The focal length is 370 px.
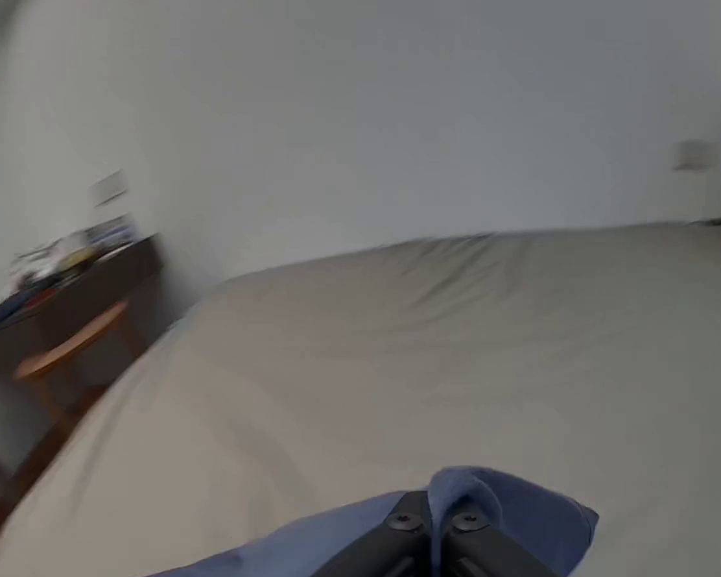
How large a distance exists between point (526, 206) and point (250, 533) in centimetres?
113.6

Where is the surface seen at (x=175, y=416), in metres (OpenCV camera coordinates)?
(-0.369, 0.231, 0.641)

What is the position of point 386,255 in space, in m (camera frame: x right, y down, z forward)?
(0.083, -0.110, 1.222)

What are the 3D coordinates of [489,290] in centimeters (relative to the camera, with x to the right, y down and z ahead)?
(30.4, 0.1, 83.5)

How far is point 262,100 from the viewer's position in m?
1.089

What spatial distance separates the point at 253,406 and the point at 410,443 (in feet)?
0.991

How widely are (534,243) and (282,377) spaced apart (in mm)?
883

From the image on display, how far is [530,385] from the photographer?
1.643 feet

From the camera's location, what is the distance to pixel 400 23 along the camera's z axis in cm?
94.7

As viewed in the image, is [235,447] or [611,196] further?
[611,196]

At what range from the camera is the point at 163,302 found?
140.7cm

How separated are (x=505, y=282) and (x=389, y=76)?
27.80 inches

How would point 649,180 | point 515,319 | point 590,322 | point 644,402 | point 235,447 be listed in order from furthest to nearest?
point 649,180, point 515,319, point 590,322, point 235,447, point 644,402

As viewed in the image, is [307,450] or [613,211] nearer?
[307,450]

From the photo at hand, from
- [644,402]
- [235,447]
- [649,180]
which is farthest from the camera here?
[649,180]

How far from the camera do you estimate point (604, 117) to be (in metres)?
0.938

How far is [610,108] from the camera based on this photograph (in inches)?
36.37

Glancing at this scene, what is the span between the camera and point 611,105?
91.8cm

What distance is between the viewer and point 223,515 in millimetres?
403

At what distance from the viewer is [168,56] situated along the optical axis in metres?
1.058

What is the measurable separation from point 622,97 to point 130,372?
1685mm

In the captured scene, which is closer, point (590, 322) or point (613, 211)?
point (590, 322)

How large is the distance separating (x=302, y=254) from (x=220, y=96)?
2.025 ft
